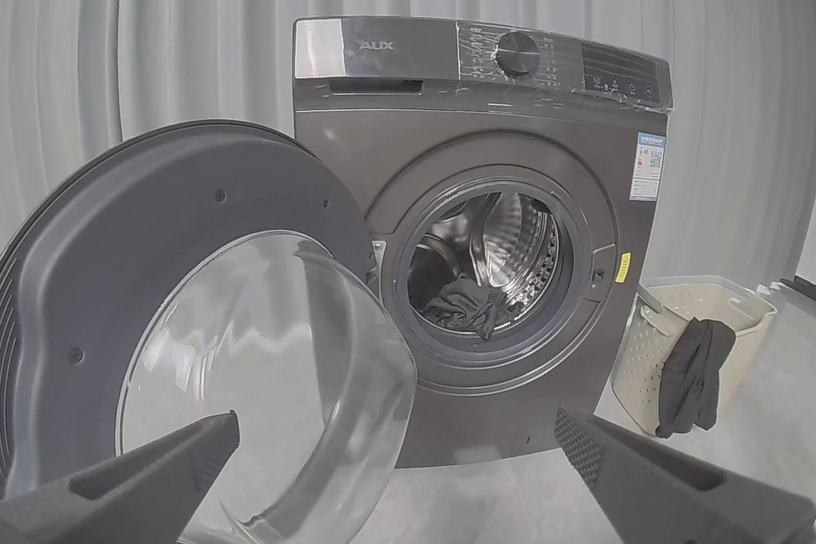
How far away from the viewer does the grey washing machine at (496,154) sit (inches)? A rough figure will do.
18in
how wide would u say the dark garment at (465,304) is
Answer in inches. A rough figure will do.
5in
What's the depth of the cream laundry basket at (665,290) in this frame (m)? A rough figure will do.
0.79m
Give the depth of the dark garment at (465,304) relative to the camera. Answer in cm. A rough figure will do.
65cm
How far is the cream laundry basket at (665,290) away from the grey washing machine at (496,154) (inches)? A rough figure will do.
30in
